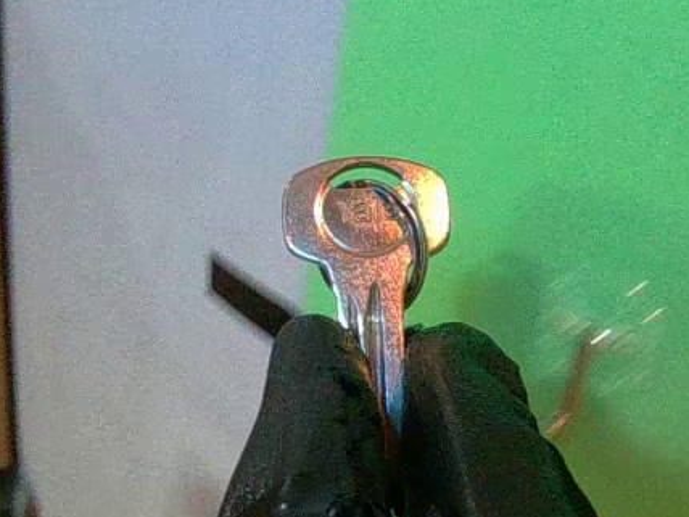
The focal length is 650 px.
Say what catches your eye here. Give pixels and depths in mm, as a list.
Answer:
- silver key [366, 226]: 99 mm
- hook [577, 377]: 135 mm

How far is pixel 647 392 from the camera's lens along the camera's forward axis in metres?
0.124

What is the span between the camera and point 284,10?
20.8 centimetres

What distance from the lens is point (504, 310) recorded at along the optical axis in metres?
0.147

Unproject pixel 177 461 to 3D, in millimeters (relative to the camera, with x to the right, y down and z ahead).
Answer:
(-78, 95, 301)

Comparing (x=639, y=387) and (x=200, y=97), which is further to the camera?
(x=200, y=97)

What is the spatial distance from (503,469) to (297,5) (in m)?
0.173

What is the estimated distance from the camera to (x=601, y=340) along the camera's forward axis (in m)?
0.130

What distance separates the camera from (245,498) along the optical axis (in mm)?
62

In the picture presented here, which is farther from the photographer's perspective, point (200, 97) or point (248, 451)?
point (200, 97)

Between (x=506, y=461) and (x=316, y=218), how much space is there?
0.048 m

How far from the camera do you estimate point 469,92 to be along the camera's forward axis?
15.1 centimetres

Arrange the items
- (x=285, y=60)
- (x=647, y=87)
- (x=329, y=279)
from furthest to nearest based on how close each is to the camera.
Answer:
(x=285, y=60)
(x=647, y=87)
(x=329, y=279)

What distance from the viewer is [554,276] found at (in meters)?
0.137

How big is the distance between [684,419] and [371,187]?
0.073 meters

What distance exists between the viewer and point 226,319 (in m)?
0.250

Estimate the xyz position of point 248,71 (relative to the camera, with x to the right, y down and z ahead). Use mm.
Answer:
(-33, -64, 226)

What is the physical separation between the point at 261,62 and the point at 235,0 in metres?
0.027
